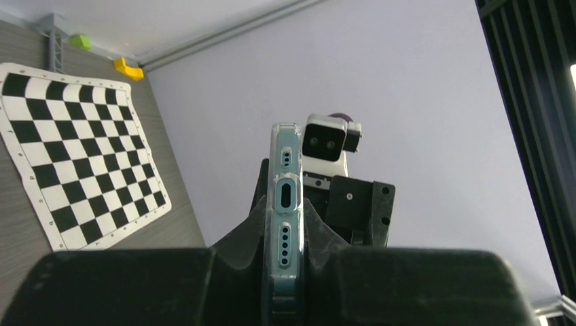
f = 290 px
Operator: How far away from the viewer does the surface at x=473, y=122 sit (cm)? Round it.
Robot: Around 79cm.
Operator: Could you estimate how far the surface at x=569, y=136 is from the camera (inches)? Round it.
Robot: Around 81in.
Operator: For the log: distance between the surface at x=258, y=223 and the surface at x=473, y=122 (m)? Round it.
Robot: Around 0.87m.
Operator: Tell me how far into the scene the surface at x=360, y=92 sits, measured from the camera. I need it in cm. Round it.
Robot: Around 82cm.
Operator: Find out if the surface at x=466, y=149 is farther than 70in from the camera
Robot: No.
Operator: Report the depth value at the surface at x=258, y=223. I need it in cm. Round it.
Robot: Around 10cm.
